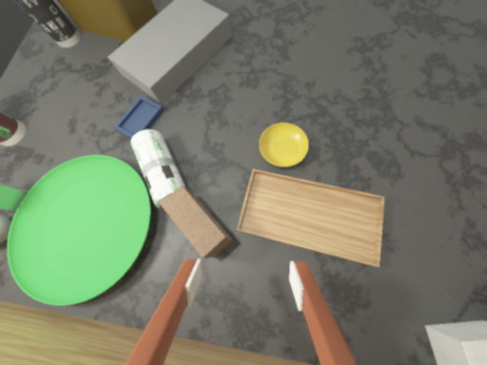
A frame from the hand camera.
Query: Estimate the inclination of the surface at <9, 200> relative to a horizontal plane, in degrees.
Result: about 90 deg
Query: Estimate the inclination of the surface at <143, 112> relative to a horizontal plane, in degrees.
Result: about 1 deg
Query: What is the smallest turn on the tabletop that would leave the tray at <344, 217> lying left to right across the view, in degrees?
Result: about 15 deg
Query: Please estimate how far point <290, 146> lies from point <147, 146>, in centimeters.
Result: about 24.2 centimeters
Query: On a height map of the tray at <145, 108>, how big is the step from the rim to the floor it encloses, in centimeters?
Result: about 0.8 centimeters
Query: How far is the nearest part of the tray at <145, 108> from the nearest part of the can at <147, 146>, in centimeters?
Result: about 1.9 centimeters
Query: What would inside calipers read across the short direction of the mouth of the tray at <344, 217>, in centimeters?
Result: about 10.0 centimeters
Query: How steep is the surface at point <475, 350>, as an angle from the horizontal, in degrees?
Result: about 0 deg
